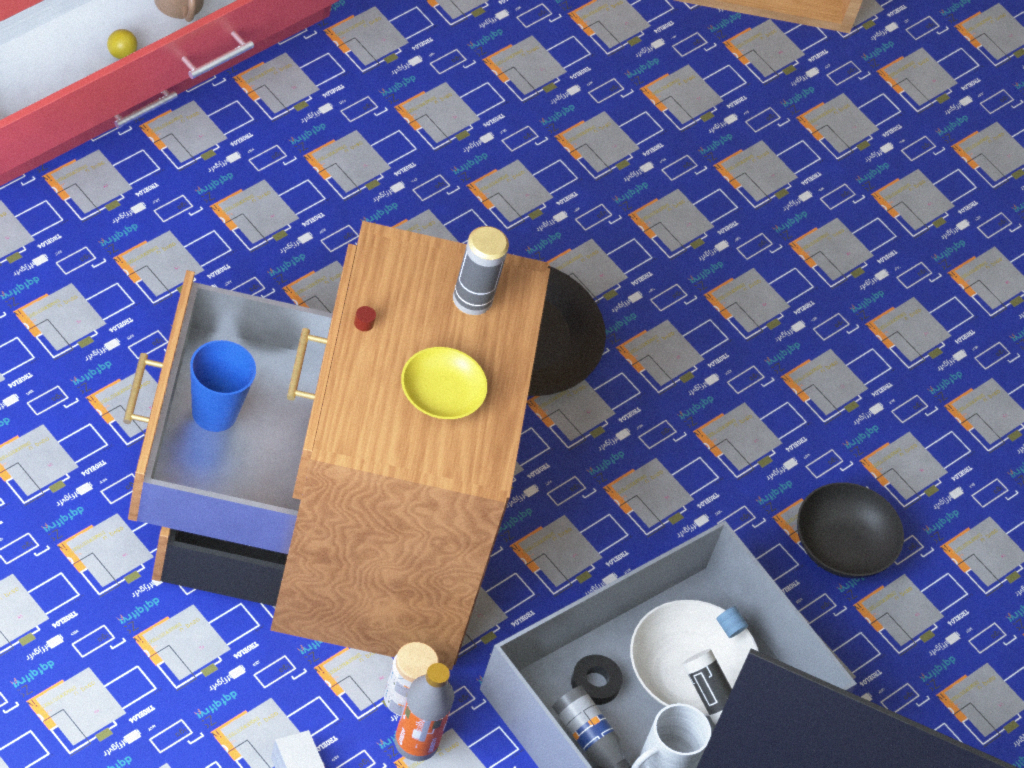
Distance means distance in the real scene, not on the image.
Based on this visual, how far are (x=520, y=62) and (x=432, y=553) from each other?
1.127 metres

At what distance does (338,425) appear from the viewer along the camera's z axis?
4.625 metres

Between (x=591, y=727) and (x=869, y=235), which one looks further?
(x=869, y=235)

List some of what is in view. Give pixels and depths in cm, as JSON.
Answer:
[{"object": "jar", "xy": [407, 672], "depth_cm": 481.4}]

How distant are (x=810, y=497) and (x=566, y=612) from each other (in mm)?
465

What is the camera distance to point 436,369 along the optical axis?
4.695 metres

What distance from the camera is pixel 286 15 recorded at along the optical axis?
16.897ft

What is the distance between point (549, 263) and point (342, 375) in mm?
776

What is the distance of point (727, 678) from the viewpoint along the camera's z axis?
5.010 m

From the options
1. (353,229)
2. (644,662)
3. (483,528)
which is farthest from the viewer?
(353,229)

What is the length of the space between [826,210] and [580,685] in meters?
0.970

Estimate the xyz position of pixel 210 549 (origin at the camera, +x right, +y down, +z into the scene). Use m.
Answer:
(-0.406, 0.223, 4.862)

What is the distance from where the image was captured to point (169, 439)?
4.896m

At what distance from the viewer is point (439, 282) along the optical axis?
478.1cm

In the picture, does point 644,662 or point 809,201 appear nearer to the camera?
point 644,662

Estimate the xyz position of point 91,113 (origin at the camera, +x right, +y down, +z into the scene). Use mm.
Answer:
(-580, -373, 4985)

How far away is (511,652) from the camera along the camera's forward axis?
4894mm

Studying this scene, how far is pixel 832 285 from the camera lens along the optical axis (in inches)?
214.40
